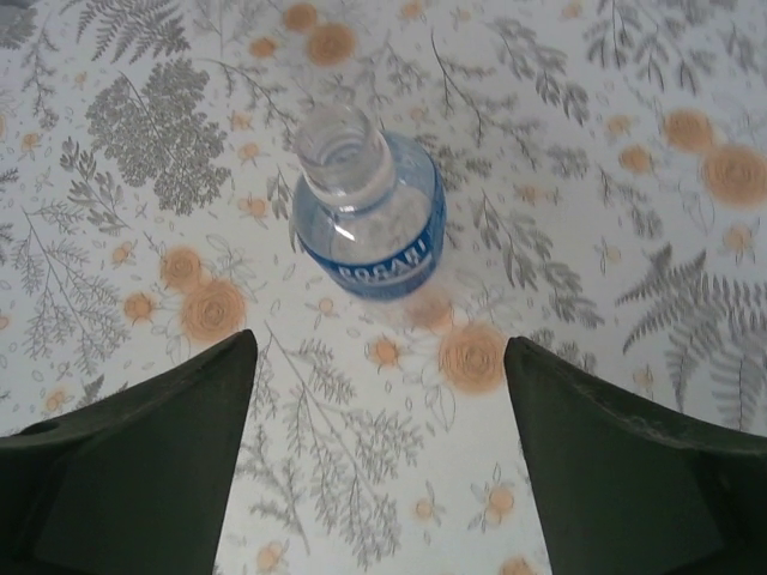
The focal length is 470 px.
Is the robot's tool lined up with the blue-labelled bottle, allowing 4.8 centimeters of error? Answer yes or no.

Yes

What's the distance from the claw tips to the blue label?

4.9 centimeters

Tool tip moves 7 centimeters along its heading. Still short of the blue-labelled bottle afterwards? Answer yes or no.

No

